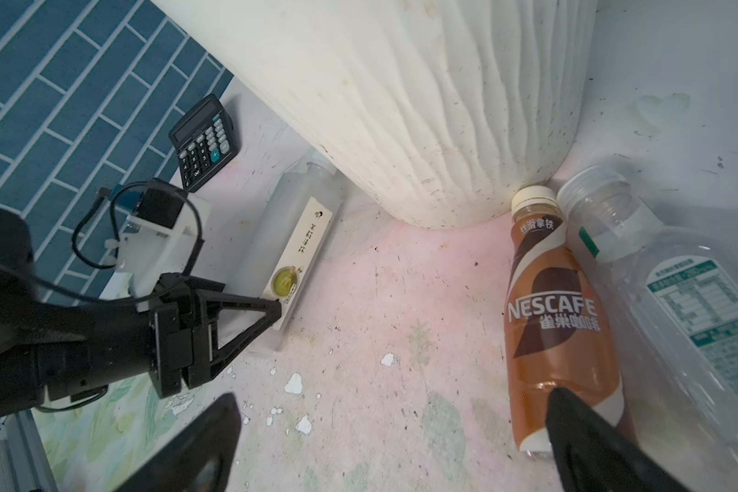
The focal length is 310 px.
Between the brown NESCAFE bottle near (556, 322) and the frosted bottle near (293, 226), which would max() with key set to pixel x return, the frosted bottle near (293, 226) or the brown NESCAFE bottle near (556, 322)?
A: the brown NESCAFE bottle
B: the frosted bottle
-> A: the brown NESCAFE bottle
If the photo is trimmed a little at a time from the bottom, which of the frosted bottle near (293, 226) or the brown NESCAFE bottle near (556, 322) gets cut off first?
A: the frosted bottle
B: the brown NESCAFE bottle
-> B: the brown NESCAFE bottle
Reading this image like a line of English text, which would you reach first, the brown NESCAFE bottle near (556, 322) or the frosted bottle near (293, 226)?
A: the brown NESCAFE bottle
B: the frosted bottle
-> B: the frosted bottle
